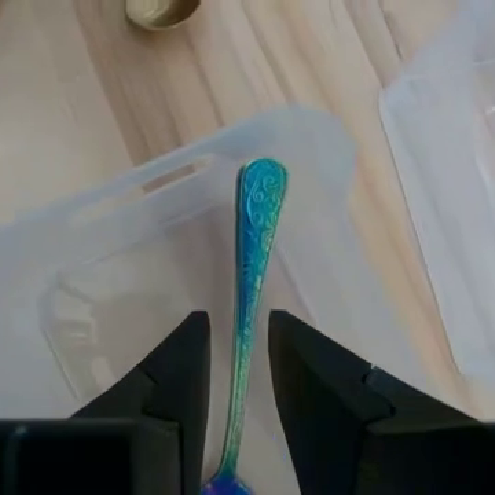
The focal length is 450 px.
| the slim iridescent utensil at (263, 179) from fingertips, gripper axes (cm) | right 1, up 2, forward 8 |
